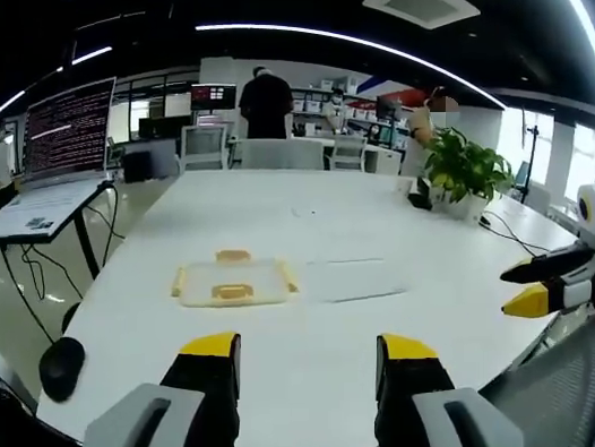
Which lies at the greater depth: the potted plant at x=458, y=175 or the surface at x=412, y=318? Reply in plain English.
=> I think the potted plant at x=458, y=175.
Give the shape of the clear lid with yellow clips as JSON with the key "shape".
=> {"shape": "rectangular"}
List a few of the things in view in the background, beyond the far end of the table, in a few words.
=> A person in black, chairs, shelves, a screen
From the white table at x=313, y=342, how far is the potted plant at x=458, y=175? Reply in plain English.
=> About 29.9 inches apart.
Range to the surface at x=294, y=351? Reply in plain English.
=> About 10.6 inches.
Please tell me the depth of the white table at x=313, y=342 as seen from the camera. Reply in plain English.
=> Roughly 11.2 inches from the viewpoint.
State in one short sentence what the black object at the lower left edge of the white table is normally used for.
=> It is a computer mouse, used to move a pointer and click on things on a screen.
